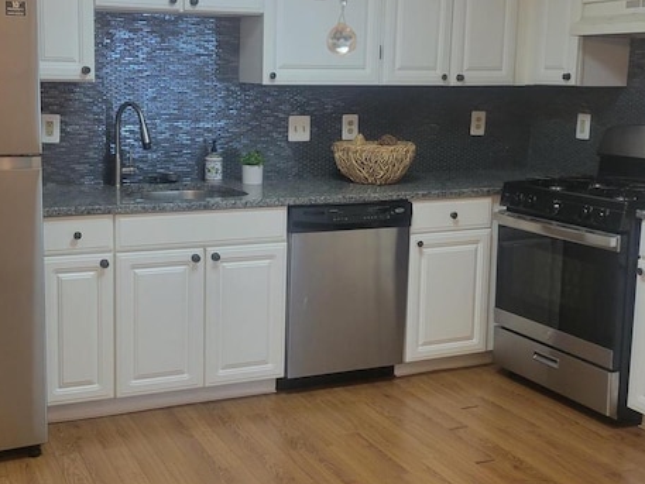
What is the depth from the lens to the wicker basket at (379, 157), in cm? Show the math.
Edges: (331, 152), (416, 154)
Actual size parallel to the image plane ≈ 38.9 cm
Size in the image = √((416 − 331)² + (154 − 152)²) = 85 px
Focal length ≈ 860 px
Distance from the camera = focal length × actual size ÷ size in the image = 860 × 38.9 ÷ 85 = 393.6 cm
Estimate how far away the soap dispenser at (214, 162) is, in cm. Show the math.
Edges: (213, 139), (213, 185)
Actual size parallel to the image plane ≈ 21.3 cm
Size in the image = 185 − 139 = 46 px
Distance from the camera = focal length × actual size ÷ size in the image = 860 × 21.3 ÷ 46 = 398.2 cm
